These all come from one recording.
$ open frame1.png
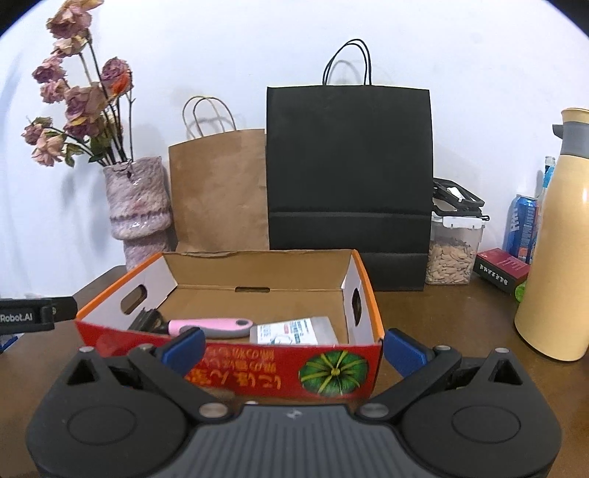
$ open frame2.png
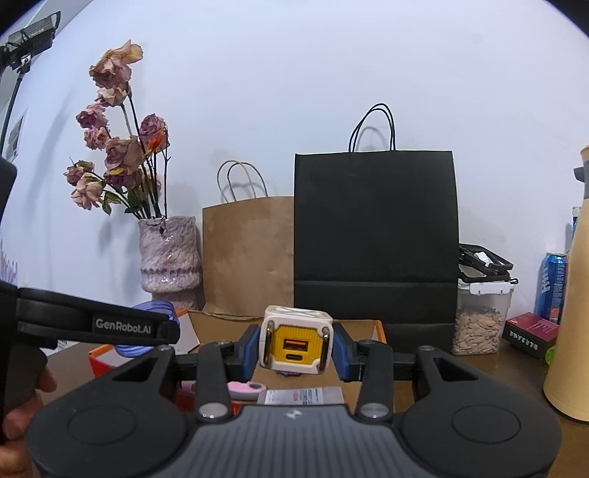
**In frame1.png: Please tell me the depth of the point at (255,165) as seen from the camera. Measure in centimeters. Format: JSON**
{"result_cm": 44.2}

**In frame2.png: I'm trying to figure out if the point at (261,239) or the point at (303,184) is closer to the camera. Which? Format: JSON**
{"result": "point at (303,184)"}

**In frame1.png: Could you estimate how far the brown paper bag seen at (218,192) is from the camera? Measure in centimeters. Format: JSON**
{"result_cm": 45.9}

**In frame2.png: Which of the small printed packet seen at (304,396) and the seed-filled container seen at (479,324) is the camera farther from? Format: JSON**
{"result": "seed-filled container"}

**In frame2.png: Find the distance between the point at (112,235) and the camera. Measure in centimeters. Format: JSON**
{"result_cm": 68.4}

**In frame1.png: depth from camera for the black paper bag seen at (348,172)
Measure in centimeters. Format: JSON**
{"result_cm": 38.4}

